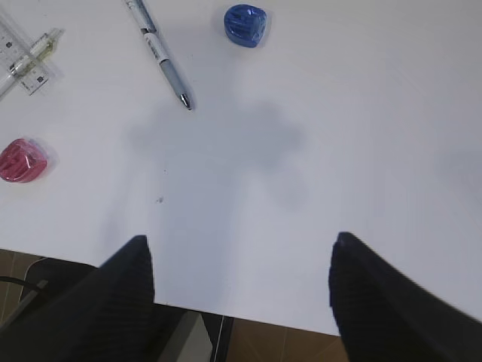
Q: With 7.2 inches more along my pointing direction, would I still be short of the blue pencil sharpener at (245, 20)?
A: yep
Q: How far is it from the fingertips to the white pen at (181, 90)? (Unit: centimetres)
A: 27.3 centimetres
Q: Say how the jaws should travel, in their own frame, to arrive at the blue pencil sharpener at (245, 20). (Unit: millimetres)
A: 12 millimetres right, 52 millimetres up and 294 millimetres forward
